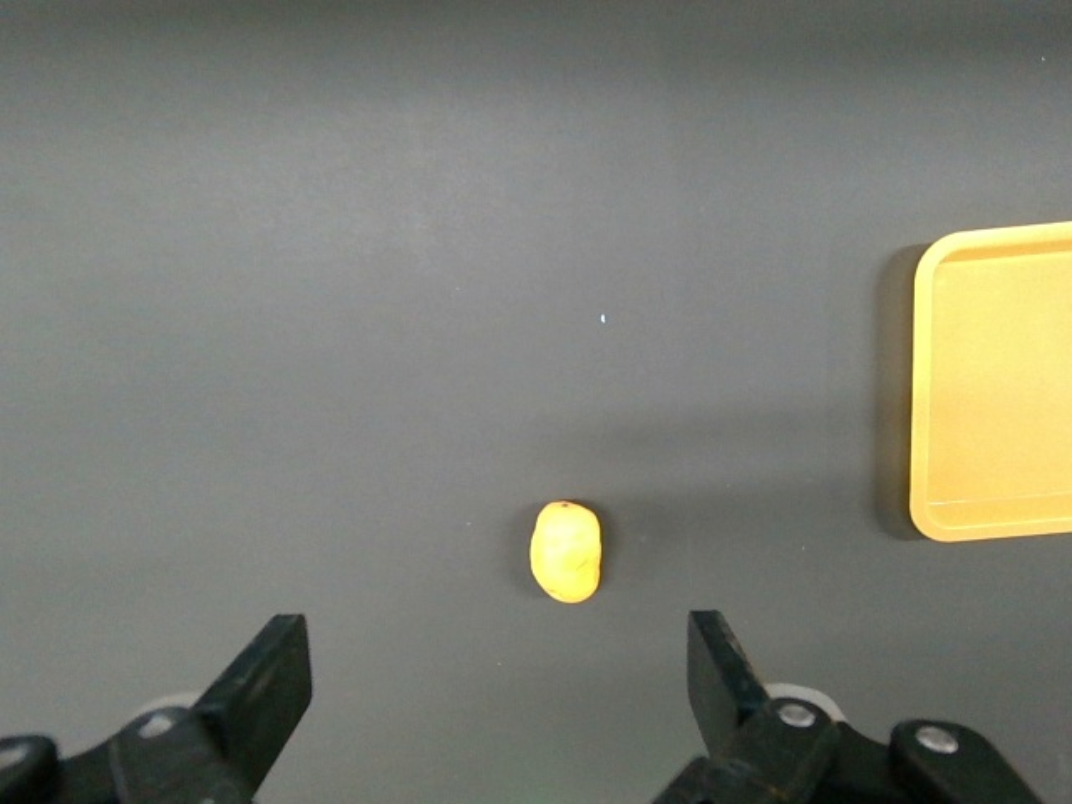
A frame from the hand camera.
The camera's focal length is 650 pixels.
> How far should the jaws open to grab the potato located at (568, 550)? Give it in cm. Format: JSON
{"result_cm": 6.1}
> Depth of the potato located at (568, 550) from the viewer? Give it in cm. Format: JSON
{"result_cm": 54.1}
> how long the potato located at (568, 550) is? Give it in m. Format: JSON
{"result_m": 0.087}
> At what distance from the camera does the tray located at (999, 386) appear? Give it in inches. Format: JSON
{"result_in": 21.7}
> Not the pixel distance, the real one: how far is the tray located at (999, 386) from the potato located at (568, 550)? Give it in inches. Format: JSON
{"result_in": 15.6}
